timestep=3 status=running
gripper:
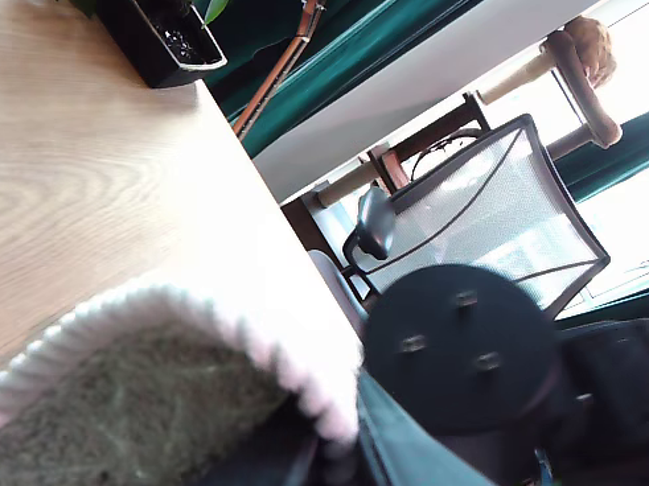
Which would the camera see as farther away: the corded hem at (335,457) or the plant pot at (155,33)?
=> the plant pot
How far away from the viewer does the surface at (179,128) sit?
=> 598 mm
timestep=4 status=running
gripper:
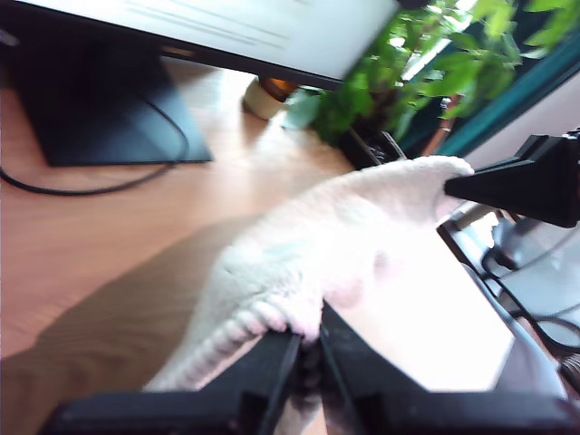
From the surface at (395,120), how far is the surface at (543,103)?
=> 1256 mm
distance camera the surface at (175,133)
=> 471 mm
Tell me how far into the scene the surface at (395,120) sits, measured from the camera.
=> 698 mm
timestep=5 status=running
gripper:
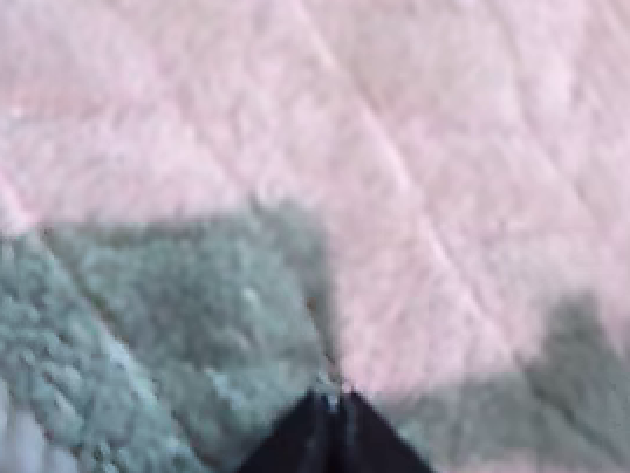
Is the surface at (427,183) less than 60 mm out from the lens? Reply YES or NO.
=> NO
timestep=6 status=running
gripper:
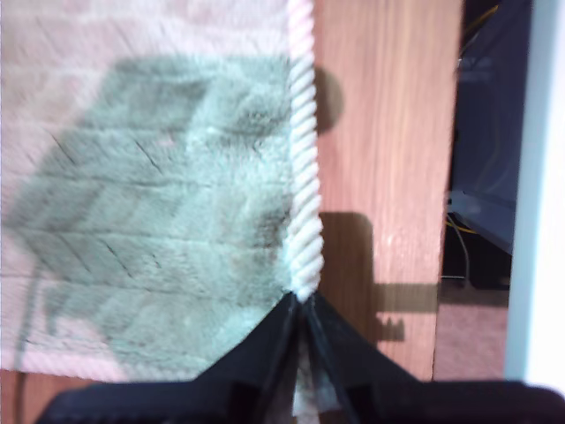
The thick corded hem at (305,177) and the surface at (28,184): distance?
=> 116 mm
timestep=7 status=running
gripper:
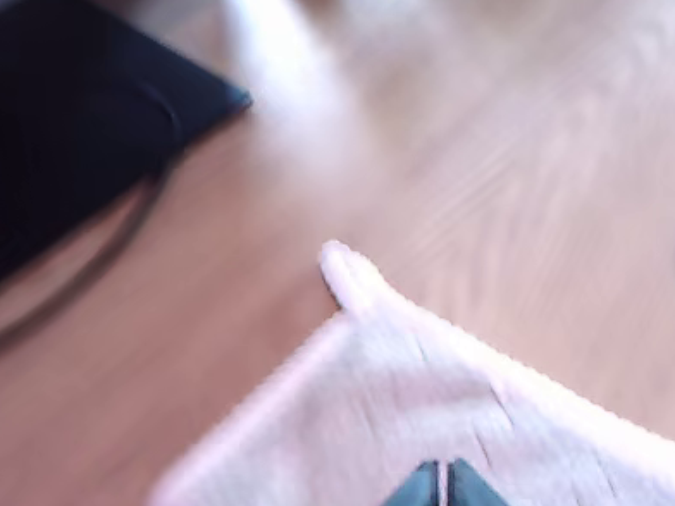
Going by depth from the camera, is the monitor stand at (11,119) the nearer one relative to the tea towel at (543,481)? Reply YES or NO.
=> NO
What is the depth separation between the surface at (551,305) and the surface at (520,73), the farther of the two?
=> 103 mm
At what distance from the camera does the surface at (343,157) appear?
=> 406 mm
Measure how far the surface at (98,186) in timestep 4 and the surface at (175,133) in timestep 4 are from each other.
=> 126 mm
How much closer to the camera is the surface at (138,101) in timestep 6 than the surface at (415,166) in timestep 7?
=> 238 mm
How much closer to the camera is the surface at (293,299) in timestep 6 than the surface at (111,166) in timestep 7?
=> 285 mm
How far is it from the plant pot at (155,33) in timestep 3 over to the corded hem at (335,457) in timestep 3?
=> 534 mm
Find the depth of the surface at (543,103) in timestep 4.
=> 1619 mm
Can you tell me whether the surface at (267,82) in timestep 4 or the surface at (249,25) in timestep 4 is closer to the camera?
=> the surface at (249,25) in timestep 4
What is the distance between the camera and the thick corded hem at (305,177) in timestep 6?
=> 150 mm
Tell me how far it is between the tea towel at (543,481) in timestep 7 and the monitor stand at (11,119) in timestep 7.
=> 330 mm
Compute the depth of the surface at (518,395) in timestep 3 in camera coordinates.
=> 175 mm
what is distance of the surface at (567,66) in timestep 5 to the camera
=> 146 mm
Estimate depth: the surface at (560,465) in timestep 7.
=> 282 mm
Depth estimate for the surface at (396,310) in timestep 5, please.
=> 136 mm
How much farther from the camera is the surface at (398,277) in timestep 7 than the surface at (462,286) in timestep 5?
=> 211 mm
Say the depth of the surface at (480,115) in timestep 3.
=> 1952 mm
